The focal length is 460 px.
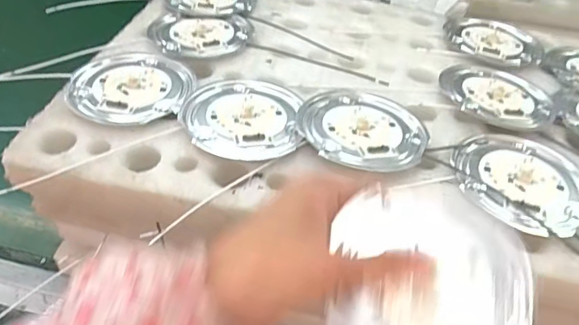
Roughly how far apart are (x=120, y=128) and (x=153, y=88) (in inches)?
1.99

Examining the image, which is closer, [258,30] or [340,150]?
[340,150]

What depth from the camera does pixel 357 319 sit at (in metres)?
0.237

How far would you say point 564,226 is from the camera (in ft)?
1.044

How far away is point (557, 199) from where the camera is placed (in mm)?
339

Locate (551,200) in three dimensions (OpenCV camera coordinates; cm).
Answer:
(19.2, 2.7, 33.7)

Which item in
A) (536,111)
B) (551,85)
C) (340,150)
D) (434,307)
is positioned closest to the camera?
(434,307)

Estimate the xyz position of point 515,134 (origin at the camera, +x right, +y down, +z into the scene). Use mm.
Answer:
(193, -24, 395)

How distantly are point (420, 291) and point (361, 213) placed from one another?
5.1 centimetres

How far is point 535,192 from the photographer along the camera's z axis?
341 millimetres

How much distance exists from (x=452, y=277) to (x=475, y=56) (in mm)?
318

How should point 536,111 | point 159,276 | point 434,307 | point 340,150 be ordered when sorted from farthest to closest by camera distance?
point 536,111 > point 340,150 > point 434,307 > point 159,276

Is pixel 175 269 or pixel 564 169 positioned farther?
pixel 564 169

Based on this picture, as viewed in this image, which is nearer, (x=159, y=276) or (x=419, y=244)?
(x=159, y=276)

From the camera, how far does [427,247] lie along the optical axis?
24.9 centimetres

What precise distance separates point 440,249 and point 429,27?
1.156ft

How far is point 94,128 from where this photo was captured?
37.0 centimetres

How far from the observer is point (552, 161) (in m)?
0.369

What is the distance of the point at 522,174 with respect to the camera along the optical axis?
354 millimetres

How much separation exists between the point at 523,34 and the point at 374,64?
0.189 metres

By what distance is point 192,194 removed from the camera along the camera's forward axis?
0.324m

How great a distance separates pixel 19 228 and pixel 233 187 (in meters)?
0.326

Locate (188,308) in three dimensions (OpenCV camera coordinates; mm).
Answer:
(-43, 62, 196)
